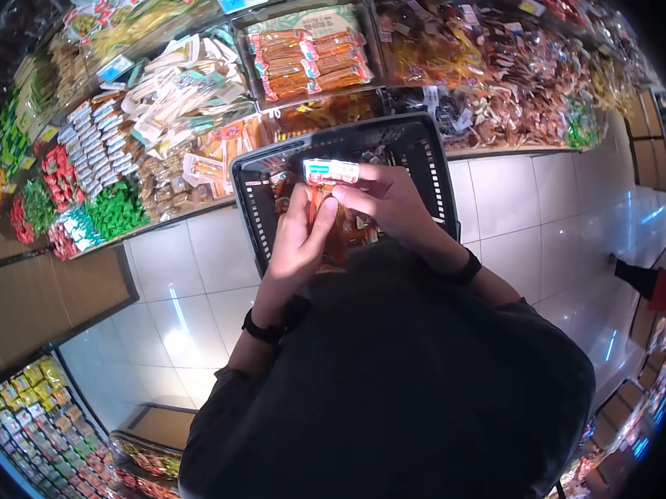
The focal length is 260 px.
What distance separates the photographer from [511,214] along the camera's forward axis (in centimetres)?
146.2

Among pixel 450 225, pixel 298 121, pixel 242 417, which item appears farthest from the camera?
pixel 298 121

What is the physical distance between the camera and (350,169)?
0.940 ft

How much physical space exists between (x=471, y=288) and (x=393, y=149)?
550mm

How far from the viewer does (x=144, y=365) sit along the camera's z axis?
1.725 m

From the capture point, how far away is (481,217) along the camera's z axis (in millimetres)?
1464

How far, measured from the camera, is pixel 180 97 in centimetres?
41.4

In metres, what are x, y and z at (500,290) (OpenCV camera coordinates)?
(0.261, 0.062, 0.333)

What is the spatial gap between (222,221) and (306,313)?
3.686 ft

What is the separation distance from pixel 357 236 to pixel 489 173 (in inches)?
51.56

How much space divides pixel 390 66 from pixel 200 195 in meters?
0.700

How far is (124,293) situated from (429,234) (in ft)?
6.955

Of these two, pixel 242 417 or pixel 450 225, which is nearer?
pixel 242 417

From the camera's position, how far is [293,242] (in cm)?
29.7

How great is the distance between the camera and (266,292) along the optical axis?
12.60 inches

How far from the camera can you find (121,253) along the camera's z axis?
142.6cm

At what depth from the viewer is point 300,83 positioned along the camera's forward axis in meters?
0.540

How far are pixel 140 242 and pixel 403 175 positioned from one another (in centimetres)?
186.3

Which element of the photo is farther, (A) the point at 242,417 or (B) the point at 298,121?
(B) the point at 298,121

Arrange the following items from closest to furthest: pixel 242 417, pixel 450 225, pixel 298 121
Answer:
pixel 242 417
pixel 450 225
pixel 298 121

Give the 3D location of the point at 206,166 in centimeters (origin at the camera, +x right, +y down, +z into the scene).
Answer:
(-39.4, -26.4, 70.5)

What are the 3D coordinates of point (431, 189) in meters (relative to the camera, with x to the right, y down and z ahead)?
(0.250, -0.149, 0.604)
